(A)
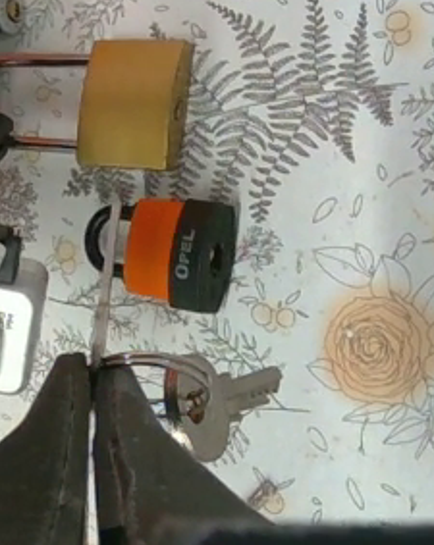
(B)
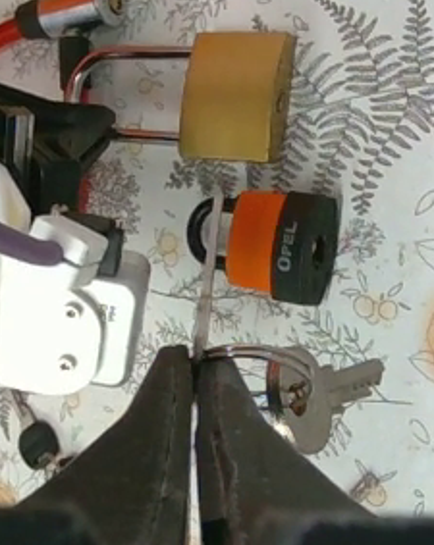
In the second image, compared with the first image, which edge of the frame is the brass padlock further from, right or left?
Left

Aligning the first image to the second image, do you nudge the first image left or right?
Right

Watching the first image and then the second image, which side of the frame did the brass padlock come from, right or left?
Left

